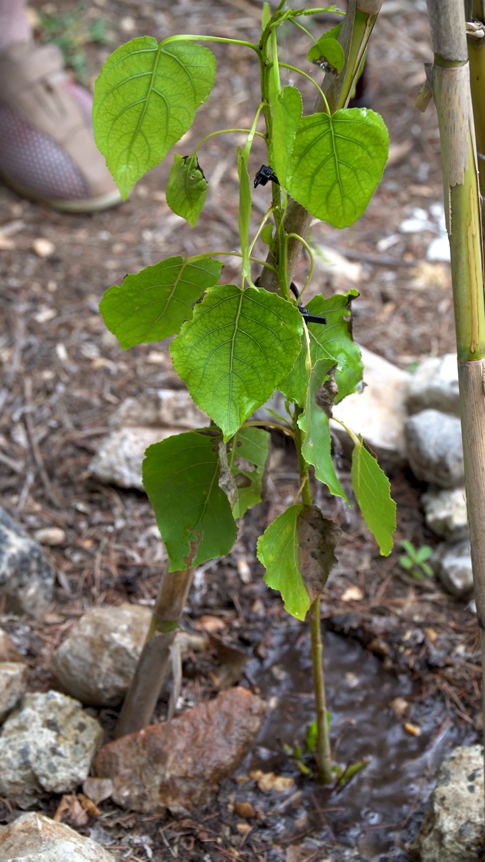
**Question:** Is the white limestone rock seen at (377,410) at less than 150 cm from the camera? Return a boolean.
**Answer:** true

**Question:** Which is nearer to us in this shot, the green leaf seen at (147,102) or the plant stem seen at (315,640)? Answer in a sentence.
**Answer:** Of the plant stem seen at (315,640) and the green leaf seen at (147,102), the one nearer the lens is the green leaf.

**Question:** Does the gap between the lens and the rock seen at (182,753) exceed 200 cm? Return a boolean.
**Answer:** false

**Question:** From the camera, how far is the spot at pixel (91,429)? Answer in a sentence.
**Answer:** From the lens, the spot at pixel (91,429) is about 119.2 cm away.

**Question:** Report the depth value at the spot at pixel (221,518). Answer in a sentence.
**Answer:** The depth at the spot at pixel (221,518) is 72.3 cm.

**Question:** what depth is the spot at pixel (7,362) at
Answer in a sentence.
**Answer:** Measured from the camera, the spot at pixel (7,362) is 126.5 cm away.

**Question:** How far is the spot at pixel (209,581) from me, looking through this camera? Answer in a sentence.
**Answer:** The distance from the camera to the spot at pixel (209,581) is 104.6 cm.

